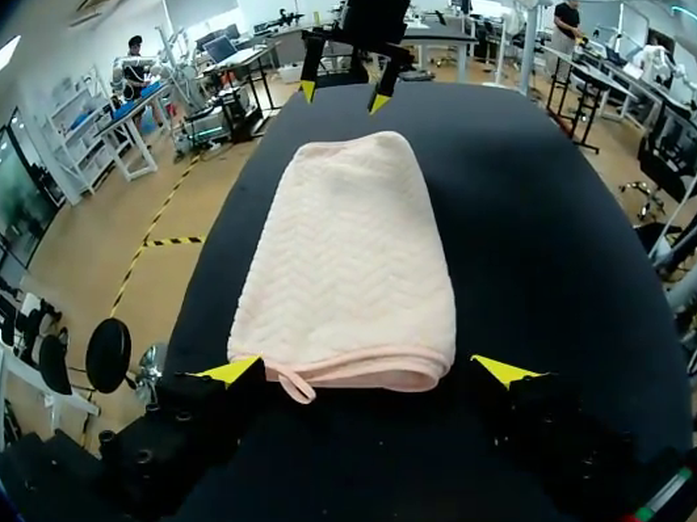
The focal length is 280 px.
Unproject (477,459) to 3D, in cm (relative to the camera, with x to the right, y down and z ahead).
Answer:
(10.5, 16.9, 17.1)

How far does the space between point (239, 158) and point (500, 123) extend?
6.252 ft

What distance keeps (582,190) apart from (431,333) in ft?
1.276

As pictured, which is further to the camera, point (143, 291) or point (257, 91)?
point (257, 91)

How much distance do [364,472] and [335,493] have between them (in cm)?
3.2

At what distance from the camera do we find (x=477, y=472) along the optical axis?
16.4 cm

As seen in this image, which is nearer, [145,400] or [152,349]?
[145,400]

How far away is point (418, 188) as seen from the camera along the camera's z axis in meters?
0.326

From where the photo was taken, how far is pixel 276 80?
2.994 m

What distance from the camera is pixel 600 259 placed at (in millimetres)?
258

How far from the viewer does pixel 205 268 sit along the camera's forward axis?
1.092ft

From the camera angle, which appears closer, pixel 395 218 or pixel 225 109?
pixel 395 218

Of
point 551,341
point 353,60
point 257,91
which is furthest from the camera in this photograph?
point 257,91

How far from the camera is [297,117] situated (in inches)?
22.22

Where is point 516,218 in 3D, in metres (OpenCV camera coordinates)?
(0.220, -0.056, 0.316)

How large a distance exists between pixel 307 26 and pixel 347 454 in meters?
3.704

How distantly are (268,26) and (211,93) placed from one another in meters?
1.652

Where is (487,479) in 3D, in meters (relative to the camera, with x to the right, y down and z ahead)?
(0.113, 0.186, 0.158)

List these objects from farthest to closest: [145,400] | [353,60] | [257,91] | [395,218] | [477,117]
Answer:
1. [257,91]
2. [353,60]
3. [145,400]
4. [477,117]
5. [395,218]

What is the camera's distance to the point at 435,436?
192mm

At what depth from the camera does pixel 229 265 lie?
1.081 feet

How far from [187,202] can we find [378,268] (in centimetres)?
188.3

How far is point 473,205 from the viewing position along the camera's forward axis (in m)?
0.338
